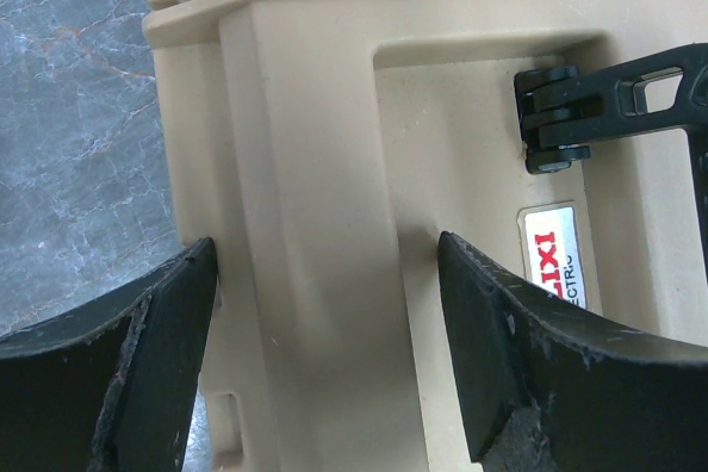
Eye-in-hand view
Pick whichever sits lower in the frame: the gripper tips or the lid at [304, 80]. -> The gripper tips
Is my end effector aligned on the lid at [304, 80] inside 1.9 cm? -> No
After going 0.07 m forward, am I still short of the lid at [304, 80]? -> No
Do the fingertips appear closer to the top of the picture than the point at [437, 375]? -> Yes
